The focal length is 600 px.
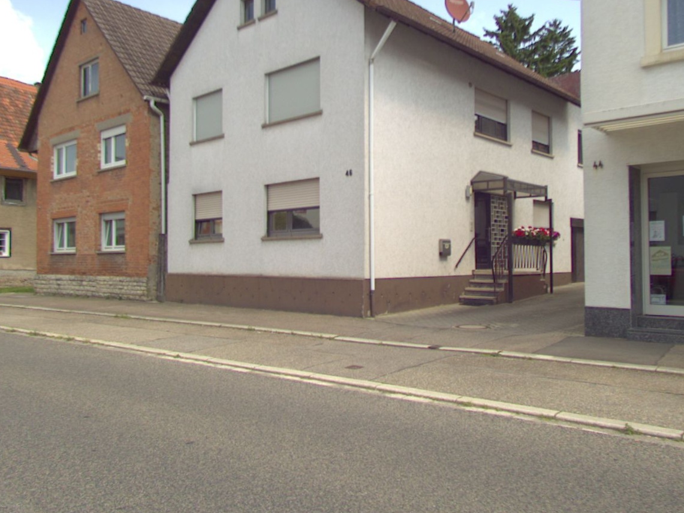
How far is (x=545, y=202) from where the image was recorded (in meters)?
18.9

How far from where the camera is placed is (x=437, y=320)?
12.5 metres

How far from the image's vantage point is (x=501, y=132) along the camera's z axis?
57.7ft

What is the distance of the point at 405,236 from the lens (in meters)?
13.5

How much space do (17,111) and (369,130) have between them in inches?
1132

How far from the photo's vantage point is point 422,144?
1406 centimetres

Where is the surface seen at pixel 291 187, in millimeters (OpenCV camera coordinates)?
(-1211, -1610, 14276)

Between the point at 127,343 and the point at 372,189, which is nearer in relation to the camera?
the point at 127,343

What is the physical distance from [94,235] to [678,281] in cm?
1740

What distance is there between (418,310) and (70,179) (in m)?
14.3

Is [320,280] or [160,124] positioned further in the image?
[160,124]

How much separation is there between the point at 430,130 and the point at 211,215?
6.38m

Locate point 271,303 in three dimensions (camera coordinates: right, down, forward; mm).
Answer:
(-1703, 1095, 14471)

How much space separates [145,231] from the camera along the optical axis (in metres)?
18.2

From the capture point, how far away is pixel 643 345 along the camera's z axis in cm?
840

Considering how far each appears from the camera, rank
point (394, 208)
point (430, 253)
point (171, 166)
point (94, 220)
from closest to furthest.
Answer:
point (394, 208), point (430, 253), point (171, 166), point (94, 220)

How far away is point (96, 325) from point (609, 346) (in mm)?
10547

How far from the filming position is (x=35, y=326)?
13.4 meters

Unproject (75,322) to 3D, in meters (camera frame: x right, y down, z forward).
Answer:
(-6.37, 1.52, 14.34)

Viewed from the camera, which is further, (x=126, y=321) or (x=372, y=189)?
(x=126, y=321)

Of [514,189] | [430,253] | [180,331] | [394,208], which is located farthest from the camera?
[514,189]

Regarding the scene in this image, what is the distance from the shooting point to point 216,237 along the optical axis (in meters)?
16.5

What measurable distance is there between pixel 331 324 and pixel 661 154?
6484mm
